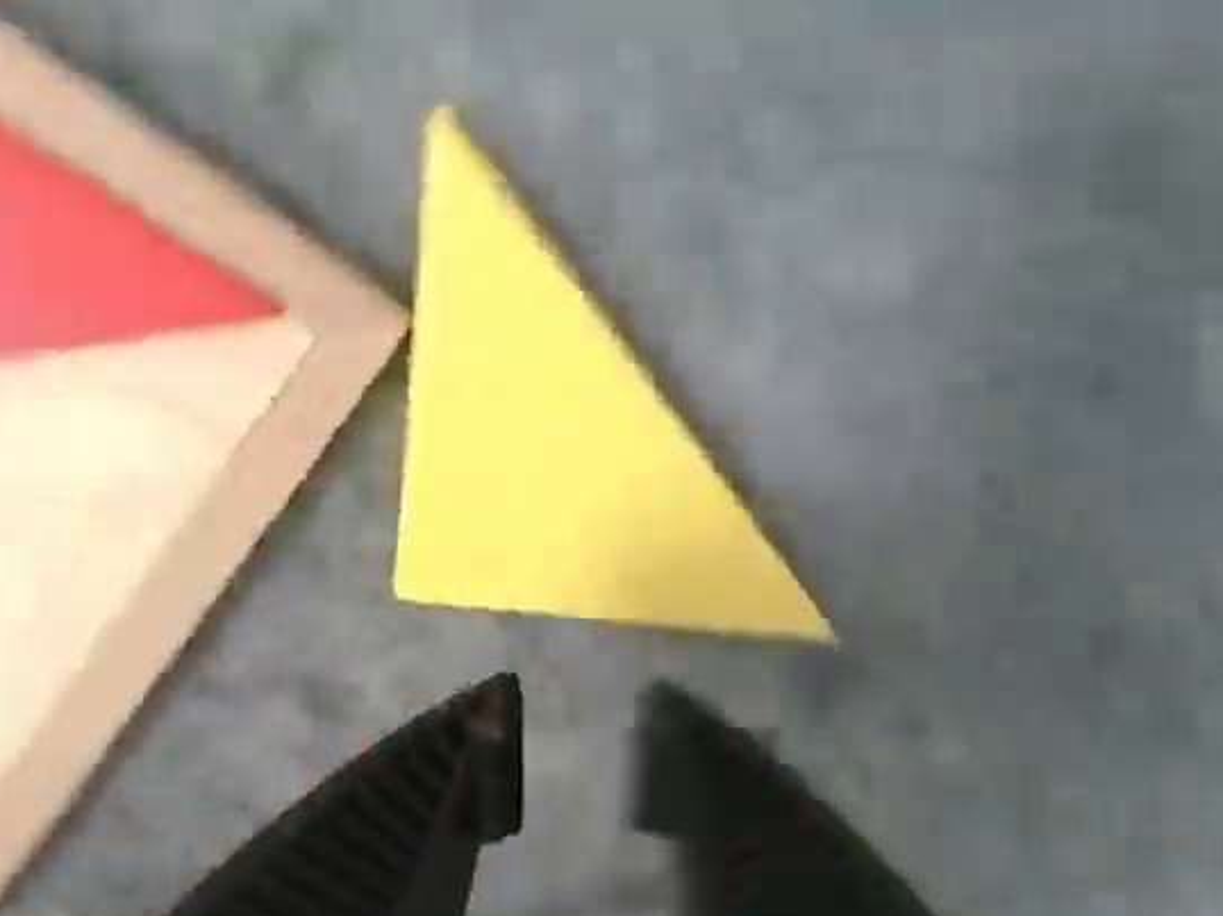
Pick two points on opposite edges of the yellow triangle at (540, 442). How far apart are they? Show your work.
Actual span ~ 4.5 cm
Edges: (399, 546), (643, 368)
Span in the image = sqrt((643 - 399)**2 + (546 - 368)**2) = 302 px
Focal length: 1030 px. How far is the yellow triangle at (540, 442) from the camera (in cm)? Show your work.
Depth = focal length * actual span / span in the image = 1030 * 4.5 / 302 = 15.3 cm
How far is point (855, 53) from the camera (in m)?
0.148
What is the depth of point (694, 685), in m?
0.175
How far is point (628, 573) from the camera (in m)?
0.159
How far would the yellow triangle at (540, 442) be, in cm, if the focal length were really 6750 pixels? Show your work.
Depth = focal length * actual span / span in the image = 6750 * 4.5 / 302 = 100.6 cm
